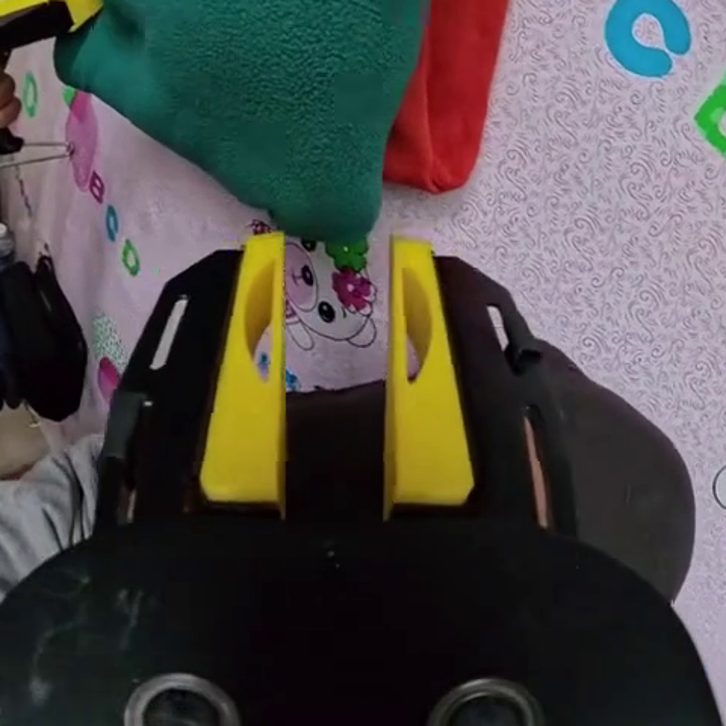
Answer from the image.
> If I'm looking through this camera, how far away is the spot at x=412, y=407, in millimeters?
78 mm.
> If I'm looking through this camera, how far away is the spot at x=167, y=445, in millimeters?
69 mm.
> If I'm looking through this camera, how far away is the spot at x=159, y=466, in millimeters?
66 mm.
> If I'm looking through this camera, how far away is the spot at x=433, y=462, in millimeters?
72 mm.
> If I'm looking through this camera, how far away is the spot at x=41, y=331, in millimeters?
513 mm.
> If I'm looking through this camera, how far away is the spot at x=374, y=542, in millimeters?
56 mm.
> Find the depth of the spot at x=442, y=372. (in millimeters)
83 mm.
> Can you estimate how far the spot at x=41, y=331 is from the spot at x=412, y=407, in millimeters?
644 mm.
